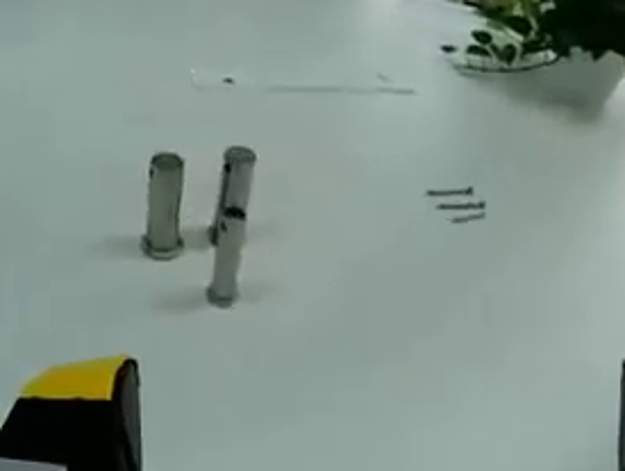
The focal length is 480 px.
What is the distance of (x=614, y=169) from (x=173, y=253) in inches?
24.01

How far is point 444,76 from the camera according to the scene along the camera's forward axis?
69.3 centimetres

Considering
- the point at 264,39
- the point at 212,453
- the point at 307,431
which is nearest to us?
the point at 212,453

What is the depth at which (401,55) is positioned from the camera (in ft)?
2.35

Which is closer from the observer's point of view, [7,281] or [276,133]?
[7,281]

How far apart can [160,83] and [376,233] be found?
0.885 feet

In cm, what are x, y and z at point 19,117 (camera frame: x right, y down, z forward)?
(-25.6, -8.9, 35.2)

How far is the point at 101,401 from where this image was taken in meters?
0.09

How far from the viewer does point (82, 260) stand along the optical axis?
0.885 ft

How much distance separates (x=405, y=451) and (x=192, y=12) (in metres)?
0.63

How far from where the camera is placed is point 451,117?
0.57 metres

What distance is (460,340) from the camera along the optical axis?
0.30 meters

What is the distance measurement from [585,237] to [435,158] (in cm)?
17.6

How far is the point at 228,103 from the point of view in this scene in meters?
0.46

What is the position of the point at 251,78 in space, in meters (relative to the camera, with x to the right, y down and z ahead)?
(-0.070, -0.171, 0.511)

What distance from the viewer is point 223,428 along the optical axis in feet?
0.72

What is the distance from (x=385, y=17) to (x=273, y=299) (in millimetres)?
788

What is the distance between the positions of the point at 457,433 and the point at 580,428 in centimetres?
8.9

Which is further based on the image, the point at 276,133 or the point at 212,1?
the point at 212,1

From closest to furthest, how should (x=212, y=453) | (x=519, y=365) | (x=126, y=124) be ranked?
(x=212, y=453)
(x=519, y=365)
(x=126, y=124)

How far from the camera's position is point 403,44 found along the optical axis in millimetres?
762

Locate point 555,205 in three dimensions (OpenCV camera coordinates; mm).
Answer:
(254, -25, 462)

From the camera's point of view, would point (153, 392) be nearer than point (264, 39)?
Yes
